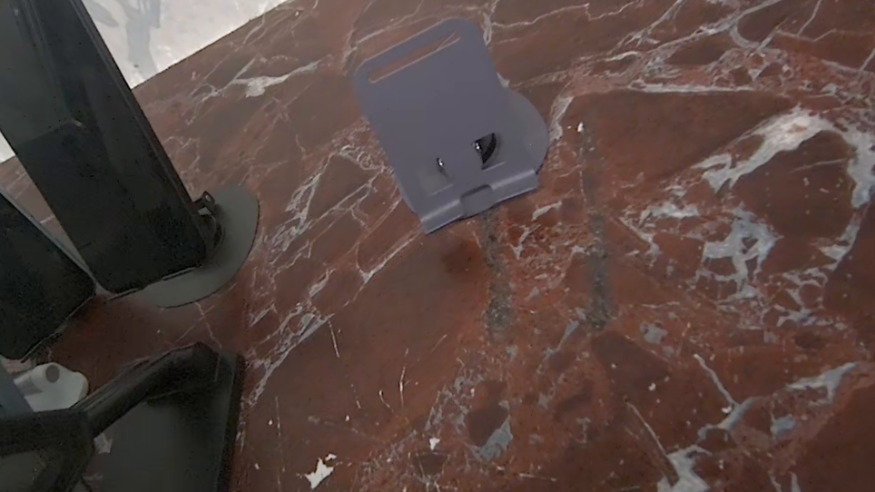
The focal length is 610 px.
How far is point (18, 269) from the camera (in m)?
0.376
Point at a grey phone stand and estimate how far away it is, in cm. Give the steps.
Pixel: (459, 132)
Edge pixels: (416, 36), (494, 204)
Size in the image = sqrt((494 - 416)**2 + (204 - 36)**2) = 185 px
True size ~ 8.4 cm
Distance = focal length * true size / size in the image = 610 * 8.4 / 185 = 27.7 cm
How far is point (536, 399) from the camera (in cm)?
23.6
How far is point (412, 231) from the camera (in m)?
0.315
